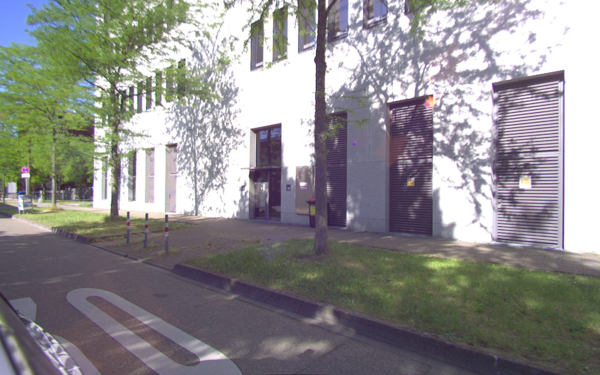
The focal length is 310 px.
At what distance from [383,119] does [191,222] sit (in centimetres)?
1041

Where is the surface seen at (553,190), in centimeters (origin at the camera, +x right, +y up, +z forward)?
(635, -9, 768)

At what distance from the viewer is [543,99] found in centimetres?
784

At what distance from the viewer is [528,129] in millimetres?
8049

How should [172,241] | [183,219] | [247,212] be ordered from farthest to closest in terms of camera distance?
[183,219], [247,212], [172,241]

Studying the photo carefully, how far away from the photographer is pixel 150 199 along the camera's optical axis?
2224 cm

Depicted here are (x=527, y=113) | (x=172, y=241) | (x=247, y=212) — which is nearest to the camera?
(x=527, y=113)

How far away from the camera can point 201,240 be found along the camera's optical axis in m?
10.2

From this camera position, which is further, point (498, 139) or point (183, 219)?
point (183, 219)

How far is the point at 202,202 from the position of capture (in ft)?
56.8

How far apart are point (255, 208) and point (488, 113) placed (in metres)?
10.1

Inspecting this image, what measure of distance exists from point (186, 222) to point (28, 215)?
581 inches

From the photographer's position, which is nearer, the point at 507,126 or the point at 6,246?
the point at 507,126

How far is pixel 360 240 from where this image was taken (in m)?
9.31

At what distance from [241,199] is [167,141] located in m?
8.35

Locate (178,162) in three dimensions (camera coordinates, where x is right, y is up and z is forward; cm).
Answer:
(-719, 146, 1918)

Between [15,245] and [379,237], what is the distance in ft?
37.8

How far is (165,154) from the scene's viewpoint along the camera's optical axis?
20363mm

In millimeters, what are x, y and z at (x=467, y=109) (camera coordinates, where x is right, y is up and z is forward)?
(4843, 2094, 8745)

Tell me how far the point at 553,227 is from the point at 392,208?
4127 mm

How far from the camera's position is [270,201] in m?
14.2

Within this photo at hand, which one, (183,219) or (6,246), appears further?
(183,219)

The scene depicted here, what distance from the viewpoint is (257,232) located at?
448 inches
